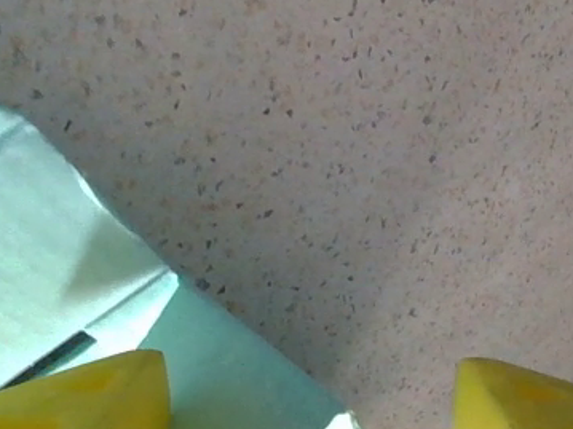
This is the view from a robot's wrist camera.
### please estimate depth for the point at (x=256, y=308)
It's about 0.201 m away.

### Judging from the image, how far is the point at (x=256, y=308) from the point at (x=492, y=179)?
About 0.128 m, straight-line.

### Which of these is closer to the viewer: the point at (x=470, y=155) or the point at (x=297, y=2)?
The point at (x=297, y=2), by the look of it.

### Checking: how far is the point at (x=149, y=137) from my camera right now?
About 0.154 m from the camera.

